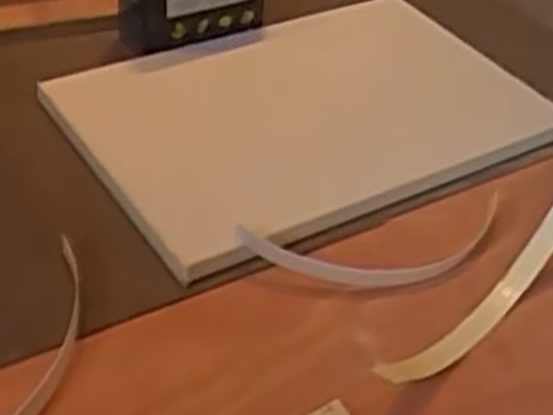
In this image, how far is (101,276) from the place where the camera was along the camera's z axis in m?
0.85

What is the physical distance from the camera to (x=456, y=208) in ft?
3.04

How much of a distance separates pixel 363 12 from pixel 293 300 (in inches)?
17.13

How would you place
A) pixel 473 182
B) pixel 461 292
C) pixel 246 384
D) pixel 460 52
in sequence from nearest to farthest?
1. pixel 246 384
2. pixel 461 292
3. pixel 473 182
4. pixel 460 52

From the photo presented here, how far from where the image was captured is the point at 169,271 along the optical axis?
0.81 m

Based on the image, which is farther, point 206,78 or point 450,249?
point 206,78

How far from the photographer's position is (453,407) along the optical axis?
745mm

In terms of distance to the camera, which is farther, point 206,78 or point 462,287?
point 206,78

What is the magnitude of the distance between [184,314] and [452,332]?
227mm

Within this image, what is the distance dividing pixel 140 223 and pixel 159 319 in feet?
0.35

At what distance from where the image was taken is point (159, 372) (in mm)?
749

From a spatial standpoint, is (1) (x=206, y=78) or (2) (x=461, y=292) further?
(1) (x=206, y=78)

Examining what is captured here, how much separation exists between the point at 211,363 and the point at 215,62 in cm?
42.1

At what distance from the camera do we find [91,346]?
75.8 cm

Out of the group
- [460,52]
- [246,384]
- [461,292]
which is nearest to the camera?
[246,384]

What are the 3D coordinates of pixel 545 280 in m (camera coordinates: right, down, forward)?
(0.254, 0.069, 0.870)

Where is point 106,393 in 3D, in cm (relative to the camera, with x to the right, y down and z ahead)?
(-13.5, 14.7, 73.6)

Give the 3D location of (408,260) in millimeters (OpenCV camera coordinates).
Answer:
(126, 50, 884)

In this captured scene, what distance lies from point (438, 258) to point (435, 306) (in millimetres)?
73

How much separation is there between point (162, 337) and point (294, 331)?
11.0 cm

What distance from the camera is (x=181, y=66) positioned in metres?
1.08

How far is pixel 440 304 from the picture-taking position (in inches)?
31.93

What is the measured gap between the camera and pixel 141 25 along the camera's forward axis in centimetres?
103.3
